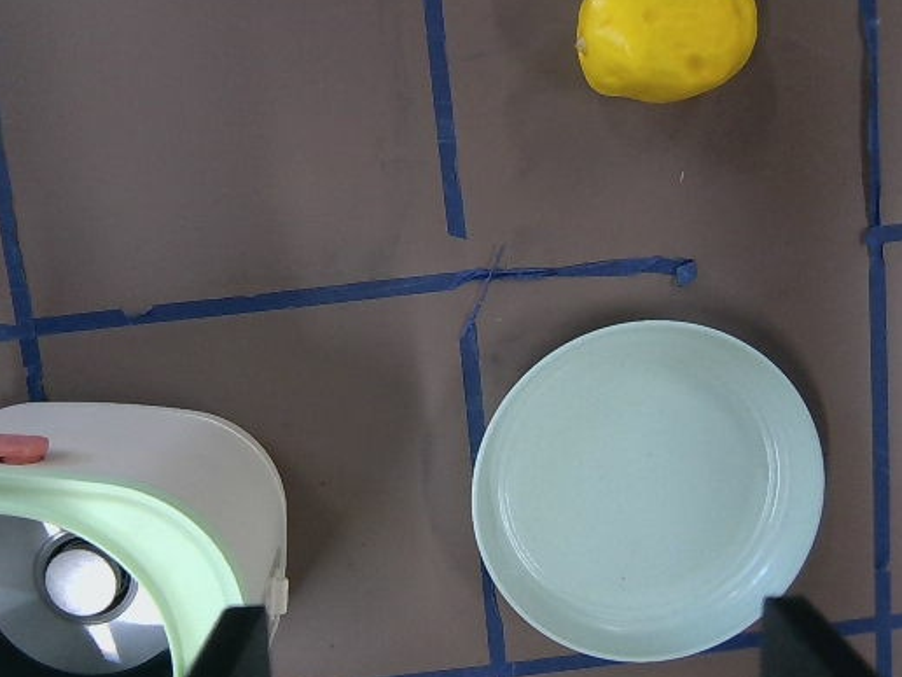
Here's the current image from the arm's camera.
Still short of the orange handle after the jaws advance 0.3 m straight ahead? nope
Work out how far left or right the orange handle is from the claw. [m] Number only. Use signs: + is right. -0.18
